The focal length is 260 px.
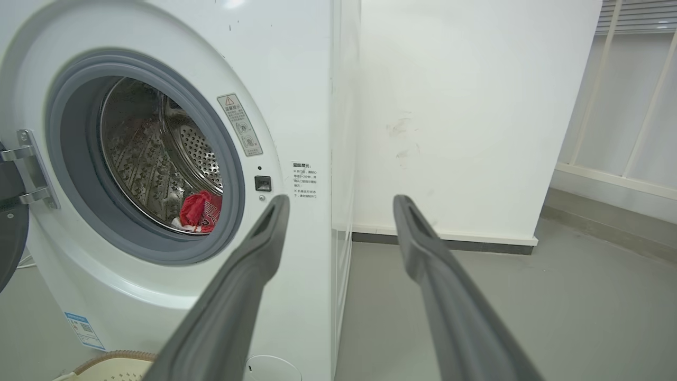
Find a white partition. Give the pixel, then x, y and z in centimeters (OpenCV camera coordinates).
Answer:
(465,117), at (42.6, -23.6, 86.0)

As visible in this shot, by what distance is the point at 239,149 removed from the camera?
35.1 cm

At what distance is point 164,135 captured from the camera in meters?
0.751

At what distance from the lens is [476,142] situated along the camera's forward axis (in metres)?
0.881

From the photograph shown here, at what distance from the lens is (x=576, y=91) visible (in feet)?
2.532

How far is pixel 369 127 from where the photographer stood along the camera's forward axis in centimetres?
92.6

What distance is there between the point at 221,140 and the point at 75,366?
695mm

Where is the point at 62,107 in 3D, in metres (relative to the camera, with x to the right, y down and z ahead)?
(-0.410, -0.120, 0.367)

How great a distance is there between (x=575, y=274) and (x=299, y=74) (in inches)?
45.18

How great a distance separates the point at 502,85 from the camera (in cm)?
80.8

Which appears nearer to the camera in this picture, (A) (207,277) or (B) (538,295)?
(A) (207,277)

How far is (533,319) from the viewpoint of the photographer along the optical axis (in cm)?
72.1

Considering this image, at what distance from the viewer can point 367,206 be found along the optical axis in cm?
103.9

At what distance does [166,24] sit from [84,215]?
372 millimetres

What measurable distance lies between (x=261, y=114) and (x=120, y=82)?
1.042ft

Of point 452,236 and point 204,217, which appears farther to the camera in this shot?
point 452,236

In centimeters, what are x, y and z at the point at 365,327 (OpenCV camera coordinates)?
(7.7, 38.4, 71.2)
